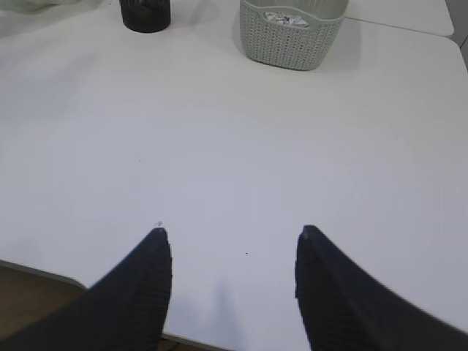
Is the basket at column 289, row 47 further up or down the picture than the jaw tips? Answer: The basket at column 289, row 47 is further up in the picture.
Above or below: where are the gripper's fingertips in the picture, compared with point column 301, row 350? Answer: The gripper's fingertips appear above point column 301, row 350 in the picture.
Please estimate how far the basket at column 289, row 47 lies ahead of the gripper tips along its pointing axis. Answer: About 43.3 cm.
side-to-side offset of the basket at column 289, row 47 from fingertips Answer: 9.1 cm right, roughly.
